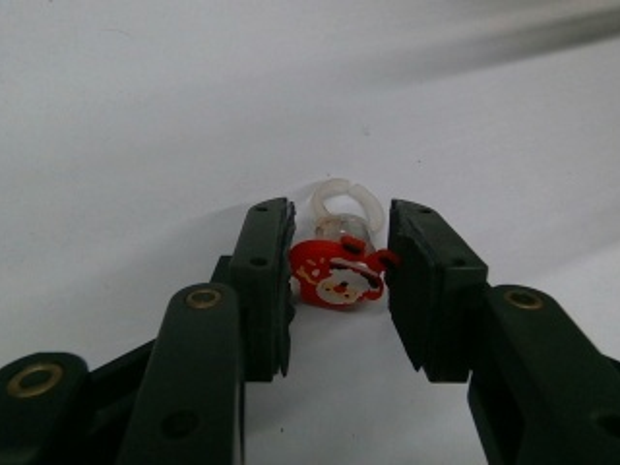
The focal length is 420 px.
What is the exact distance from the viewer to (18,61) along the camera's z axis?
0.372 ft

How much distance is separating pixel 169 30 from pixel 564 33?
139mm

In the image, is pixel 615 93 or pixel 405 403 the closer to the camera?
pixel 405 403

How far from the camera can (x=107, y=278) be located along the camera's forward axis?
10.1cm

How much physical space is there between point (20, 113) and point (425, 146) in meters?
0.113

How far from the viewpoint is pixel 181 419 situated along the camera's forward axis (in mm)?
49

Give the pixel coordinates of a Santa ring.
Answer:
(338,270)

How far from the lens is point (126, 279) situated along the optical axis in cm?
10.2

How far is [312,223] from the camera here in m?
0.109

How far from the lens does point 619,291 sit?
12.5cm

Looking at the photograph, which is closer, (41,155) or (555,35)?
(41,155)

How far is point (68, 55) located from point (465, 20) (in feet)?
0.419

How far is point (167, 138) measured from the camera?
114 mm

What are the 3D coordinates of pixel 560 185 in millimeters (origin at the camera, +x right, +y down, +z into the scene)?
(80, -15, 133)

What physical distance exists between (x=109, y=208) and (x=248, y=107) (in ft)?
0.155

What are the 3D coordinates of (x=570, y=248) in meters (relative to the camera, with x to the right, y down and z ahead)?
(0.079, 0.005, 0.126)

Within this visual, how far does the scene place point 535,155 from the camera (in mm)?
134

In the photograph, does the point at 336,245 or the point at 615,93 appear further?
the point at 615,93
